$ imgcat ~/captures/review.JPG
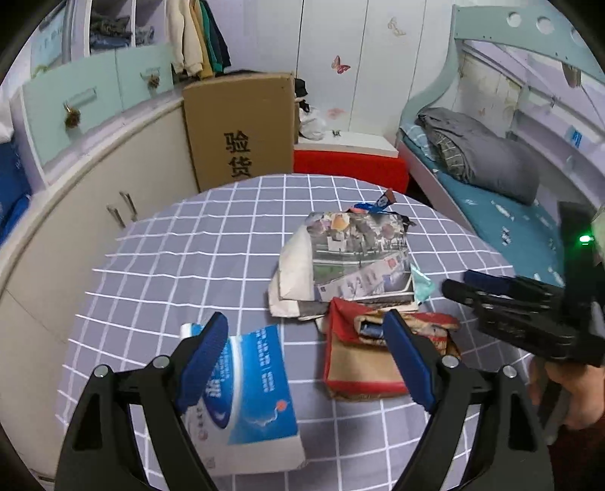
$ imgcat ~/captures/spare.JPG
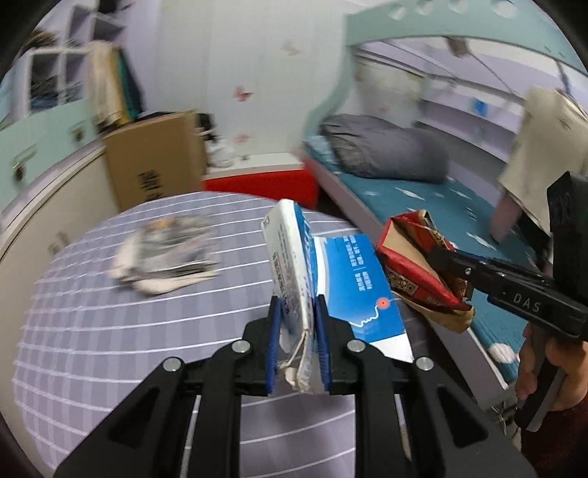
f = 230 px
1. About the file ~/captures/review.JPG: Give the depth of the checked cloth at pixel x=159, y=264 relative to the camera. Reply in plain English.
The checked cloth at pixel x=159, y=264 sits about 230 millimetres away.
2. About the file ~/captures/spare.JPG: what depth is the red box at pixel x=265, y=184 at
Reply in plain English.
1460 millimetres.
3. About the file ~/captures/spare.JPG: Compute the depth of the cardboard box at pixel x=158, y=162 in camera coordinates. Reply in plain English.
Estimated at 837 millimetres.
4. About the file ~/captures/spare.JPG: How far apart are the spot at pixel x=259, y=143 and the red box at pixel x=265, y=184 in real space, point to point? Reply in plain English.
Somewhere around 414 millimetres.
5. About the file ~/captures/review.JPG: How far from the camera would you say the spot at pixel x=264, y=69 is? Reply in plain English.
About 1125 millimetres.
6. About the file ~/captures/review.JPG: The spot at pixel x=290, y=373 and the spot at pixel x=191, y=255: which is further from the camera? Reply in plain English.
The spot at pixel x=191, y=255, it's more distant.
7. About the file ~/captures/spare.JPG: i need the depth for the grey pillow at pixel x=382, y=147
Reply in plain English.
Close to 1208 millimetres.
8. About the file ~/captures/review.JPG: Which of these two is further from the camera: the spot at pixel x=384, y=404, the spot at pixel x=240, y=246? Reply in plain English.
That's the spot at pixel x=240, y=246.
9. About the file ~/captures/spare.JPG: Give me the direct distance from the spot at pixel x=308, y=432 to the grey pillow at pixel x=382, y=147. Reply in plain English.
~1404 millimetres
